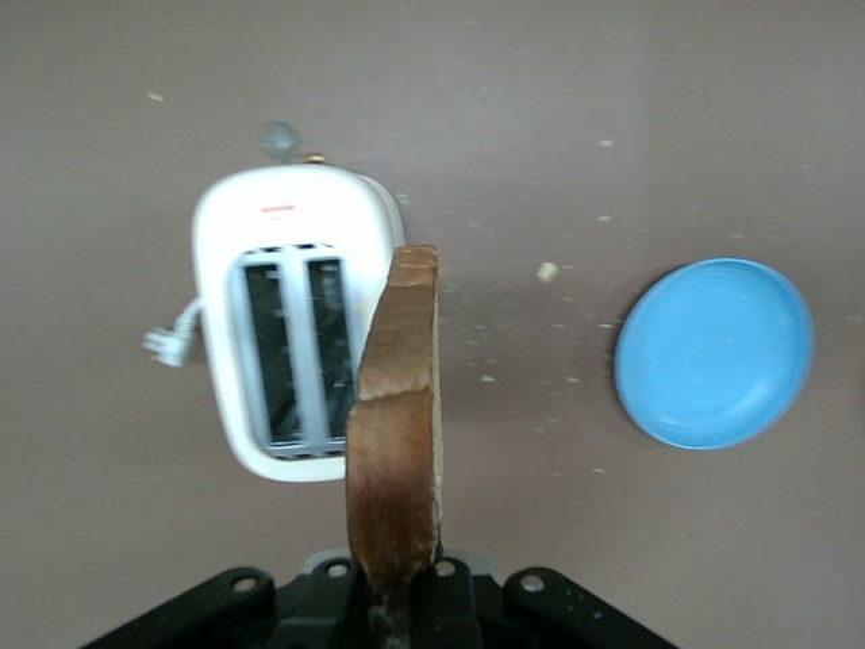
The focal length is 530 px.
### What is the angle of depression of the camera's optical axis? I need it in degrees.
77°

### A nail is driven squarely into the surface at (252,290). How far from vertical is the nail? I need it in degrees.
26°

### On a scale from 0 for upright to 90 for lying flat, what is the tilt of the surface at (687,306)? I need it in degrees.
86°

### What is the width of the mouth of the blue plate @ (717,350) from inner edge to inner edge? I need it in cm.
18.9 cm

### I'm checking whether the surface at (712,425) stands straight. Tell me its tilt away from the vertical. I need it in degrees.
64°

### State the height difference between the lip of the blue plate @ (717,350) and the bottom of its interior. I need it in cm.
1.8 cm

